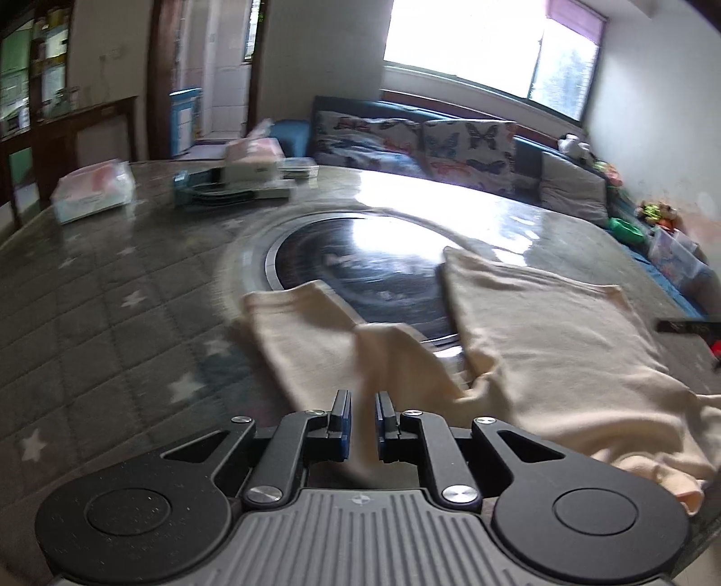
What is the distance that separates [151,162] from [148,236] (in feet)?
1.235

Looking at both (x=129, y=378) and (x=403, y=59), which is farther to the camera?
(x=403, y=59)

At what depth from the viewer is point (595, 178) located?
187.3 cm

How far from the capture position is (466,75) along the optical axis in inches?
88.23

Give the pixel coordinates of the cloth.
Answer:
(388,356)

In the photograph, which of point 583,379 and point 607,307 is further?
point 607,307

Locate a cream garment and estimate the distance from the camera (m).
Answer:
(554, 334), 0.298 m

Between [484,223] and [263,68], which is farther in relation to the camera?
[263,68]

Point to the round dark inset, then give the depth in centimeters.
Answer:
[361, 257], 36.0 centimeters

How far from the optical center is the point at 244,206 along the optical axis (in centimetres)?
41.6

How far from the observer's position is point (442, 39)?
2.030 metres

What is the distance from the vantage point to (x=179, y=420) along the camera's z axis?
17.9 cm

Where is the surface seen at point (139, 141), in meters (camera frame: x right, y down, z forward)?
(-1.628, -1.283, 1.787)

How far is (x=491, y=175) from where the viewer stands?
72.90 inches

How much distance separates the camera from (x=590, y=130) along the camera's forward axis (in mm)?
2312

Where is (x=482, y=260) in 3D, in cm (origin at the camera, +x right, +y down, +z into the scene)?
(14.2, -6.8, 37.6)

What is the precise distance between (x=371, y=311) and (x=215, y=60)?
15.351 ft

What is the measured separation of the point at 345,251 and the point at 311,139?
1662 millimetres

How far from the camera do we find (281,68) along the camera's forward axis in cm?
162.9

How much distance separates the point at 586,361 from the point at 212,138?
14.148 ft
